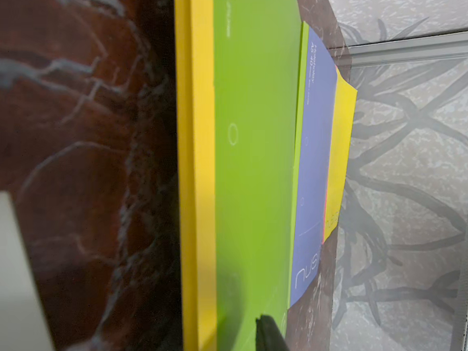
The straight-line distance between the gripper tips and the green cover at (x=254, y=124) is 75mm.
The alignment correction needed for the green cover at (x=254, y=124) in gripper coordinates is 13mm to the right and 55mm up.
